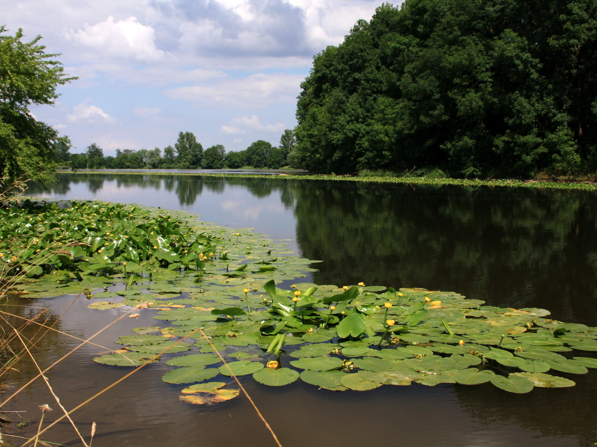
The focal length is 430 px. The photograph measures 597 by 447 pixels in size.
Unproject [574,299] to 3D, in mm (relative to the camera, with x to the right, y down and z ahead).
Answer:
(3164, 869, 4948)

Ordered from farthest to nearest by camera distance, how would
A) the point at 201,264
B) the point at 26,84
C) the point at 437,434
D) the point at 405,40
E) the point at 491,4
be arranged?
the point at 405,40, the point at 491,4, the point at 26,84, the point at 201,264, the point at 437,434

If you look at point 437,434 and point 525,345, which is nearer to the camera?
point 437,434

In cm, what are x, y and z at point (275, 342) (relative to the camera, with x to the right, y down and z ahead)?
(-18, 96, 345)

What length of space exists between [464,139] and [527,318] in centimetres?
2837

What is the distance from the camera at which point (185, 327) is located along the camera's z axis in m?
4.01

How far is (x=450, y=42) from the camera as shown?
31.6 metres

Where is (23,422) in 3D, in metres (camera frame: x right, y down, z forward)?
(-1.63, 1.18, 2.56)

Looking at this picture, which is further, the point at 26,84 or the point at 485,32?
the point at 485,32

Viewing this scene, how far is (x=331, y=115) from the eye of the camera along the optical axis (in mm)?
44539

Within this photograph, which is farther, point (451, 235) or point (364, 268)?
point (451, 235)

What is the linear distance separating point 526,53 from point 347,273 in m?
25.3

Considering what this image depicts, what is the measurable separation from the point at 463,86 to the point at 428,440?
103 feet

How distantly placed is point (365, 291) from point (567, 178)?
26.1 metres

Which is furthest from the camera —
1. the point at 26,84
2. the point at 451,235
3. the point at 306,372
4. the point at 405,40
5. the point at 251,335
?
the point at 405,40

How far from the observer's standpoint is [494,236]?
9094mm

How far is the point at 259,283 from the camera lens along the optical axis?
563cm

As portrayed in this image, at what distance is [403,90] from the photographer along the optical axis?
116 feet

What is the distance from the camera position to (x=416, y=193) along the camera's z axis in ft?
67.6

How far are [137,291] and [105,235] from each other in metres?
2.89

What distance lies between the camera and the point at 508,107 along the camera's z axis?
91.2 ft

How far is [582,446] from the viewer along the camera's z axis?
93.9 inches

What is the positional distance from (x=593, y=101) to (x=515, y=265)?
2385 cm
